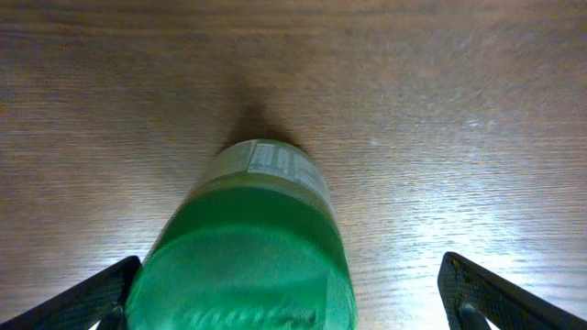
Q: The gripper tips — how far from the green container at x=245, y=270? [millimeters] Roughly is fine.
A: 21 millimeters
